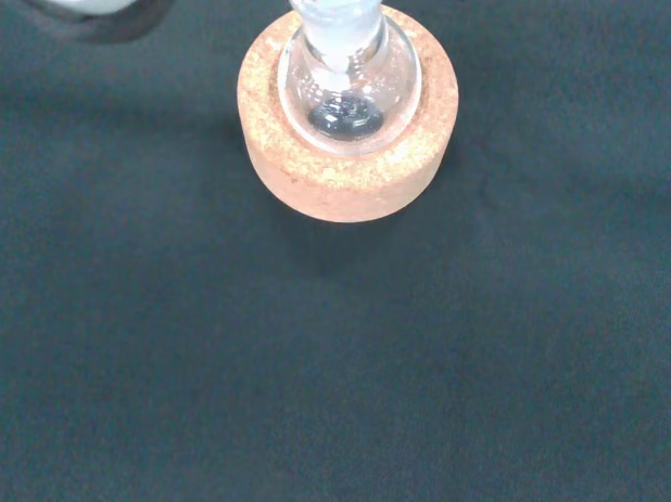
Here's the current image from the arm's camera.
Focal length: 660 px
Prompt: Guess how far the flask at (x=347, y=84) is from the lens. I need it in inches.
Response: 8.5in

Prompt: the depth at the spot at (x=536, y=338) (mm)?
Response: 236mm

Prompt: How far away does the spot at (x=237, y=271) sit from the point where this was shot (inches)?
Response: 9.5in

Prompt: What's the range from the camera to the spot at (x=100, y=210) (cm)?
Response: 24.7cm

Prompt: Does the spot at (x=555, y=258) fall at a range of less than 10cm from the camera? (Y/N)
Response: N

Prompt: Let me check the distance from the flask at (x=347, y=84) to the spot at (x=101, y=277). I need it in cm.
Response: 11.1cm

